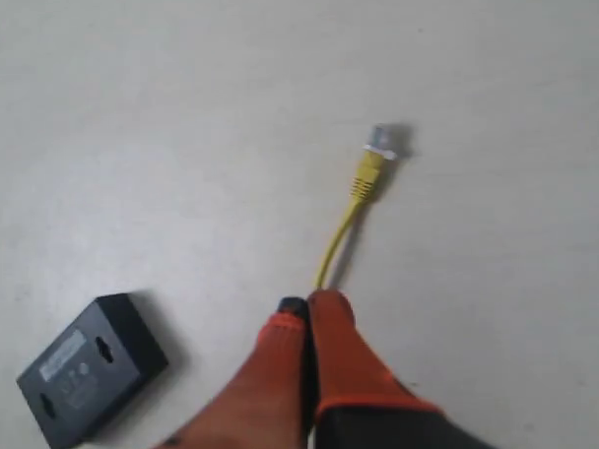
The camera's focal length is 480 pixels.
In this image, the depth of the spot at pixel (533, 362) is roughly 21.7 cm.
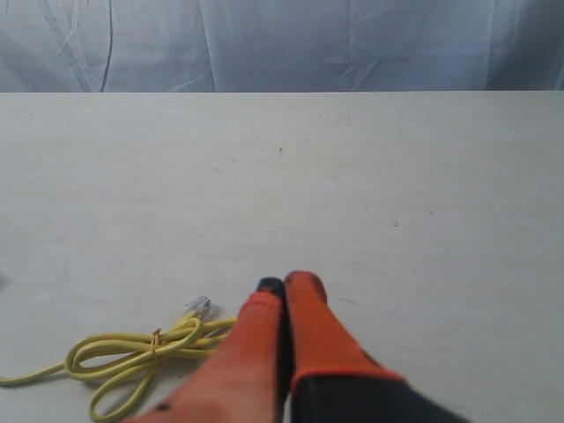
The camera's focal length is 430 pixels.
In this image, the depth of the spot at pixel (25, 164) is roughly 53.5 cm.
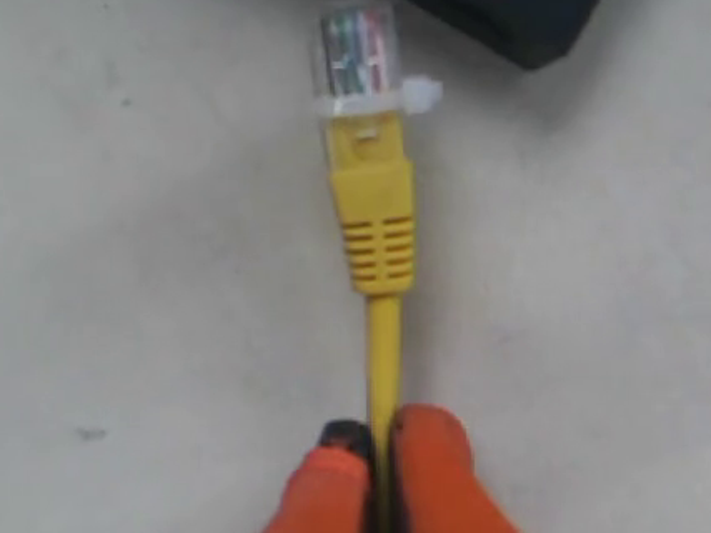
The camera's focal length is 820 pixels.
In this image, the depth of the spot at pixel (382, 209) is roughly 11.3 cm.
